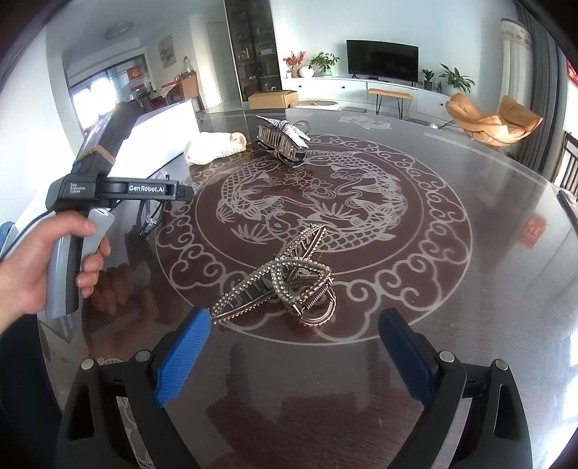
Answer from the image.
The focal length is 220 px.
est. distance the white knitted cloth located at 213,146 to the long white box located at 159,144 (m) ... 0.126
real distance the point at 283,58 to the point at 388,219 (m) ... 3.196
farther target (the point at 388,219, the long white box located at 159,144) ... long white box located at 159,144
